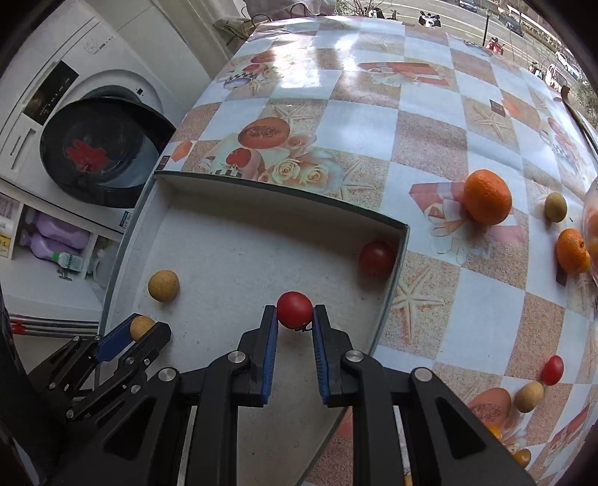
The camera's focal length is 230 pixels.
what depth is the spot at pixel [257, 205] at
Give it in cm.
16.0 cm
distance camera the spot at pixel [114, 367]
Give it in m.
0.169 m
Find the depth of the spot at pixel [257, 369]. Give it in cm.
7.1 cm
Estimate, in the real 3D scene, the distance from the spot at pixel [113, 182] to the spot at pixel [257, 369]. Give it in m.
0.845 m
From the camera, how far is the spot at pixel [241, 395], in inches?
2.5 in
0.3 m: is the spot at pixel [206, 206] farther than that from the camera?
no
